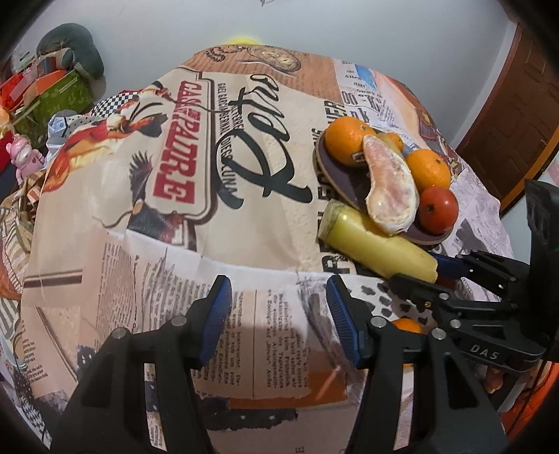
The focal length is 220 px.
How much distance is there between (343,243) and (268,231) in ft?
0.194

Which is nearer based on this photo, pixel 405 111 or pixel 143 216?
pixel 143 216

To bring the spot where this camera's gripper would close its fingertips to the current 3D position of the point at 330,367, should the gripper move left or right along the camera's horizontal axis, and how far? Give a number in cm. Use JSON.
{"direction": "right", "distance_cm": 3.3}

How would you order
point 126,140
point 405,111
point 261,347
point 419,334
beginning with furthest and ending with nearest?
point 405,111 > point 126,140 > point 261,347 > point 419,334

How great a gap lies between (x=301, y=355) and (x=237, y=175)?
0.160 metres

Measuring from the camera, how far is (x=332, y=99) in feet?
1.146

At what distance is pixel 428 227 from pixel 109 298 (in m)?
0.291

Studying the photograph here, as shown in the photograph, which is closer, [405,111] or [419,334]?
[419,334]

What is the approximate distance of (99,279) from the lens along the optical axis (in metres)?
0.128

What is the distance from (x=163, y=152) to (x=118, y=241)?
0.092 meters

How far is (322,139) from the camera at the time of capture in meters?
0.228

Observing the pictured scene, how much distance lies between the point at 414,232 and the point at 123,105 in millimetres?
361

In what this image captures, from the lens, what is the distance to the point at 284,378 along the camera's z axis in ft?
0.353

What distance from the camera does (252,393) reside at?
3.70 inches

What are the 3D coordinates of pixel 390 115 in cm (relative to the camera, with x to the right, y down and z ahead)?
(22.8, -22.6, 36.0)

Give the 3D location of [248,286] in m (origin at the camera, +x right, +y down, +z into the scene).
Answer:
(-0.022, 0.043, 0.145)

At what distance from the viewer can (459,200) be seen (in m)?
0.250

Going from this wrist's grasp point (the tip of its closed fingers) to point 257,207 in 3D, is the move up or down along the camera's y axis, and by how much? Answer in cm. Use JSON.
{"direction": "up", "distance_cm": 5.0}

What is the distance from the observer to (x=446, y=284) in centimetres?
15.6

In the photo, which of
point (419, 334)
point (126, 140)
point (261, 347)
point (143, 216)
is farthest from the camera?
point (126, 140)

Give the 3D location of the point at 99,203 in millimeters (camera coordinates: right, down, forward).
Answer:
(-163, -19, 141)

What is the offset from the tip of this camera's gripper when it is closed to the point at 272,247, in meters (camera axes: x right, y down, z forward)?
(-0.006, -0.018, 0.034)

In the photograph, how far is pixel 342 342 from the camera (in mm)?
82

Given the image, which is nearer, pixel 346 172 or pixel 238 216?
pixel 238 216

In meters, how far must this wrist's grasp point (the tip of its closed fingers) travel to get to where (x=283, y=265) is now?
0.027

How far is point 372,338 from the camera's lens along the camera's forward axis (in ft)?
0.226

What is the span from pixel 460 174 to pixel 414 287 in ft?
1.105
